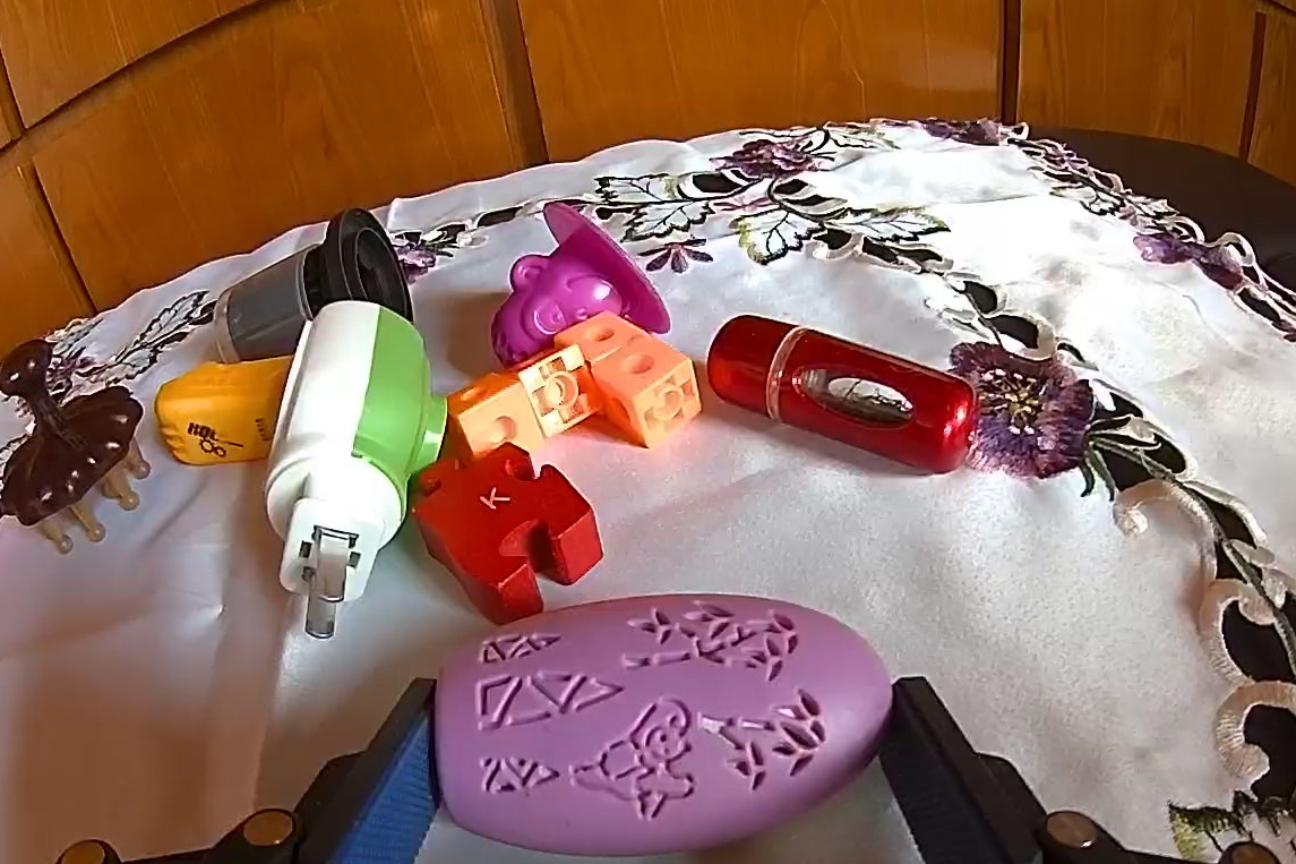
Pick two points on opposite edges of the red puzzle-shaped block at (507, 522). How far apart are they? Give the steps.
Actual size ~ 3.4 cm
Edge pixels: (448, 571), (564, 475)
Size in pixels = sqrt((564 - 448)**2 + (571 - 475)**2) = 151 px
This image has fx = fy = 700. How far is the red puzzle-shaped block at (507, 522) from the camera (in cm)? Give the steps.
Distance from the camera = focal length * actual size / size in pixels = 700 * 3.4 / 151 = 15.8 cm
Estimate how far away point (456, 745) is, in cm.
9.5
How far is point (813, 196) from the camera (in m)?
0.303
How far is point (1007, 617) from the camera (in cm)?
13.0
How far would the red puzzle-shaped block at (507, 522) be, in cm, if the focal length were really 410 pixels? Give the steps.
Distance from the camera = focal length * actual size / size in pixels = 410 * 3.4 / 151 = 9.2 cm
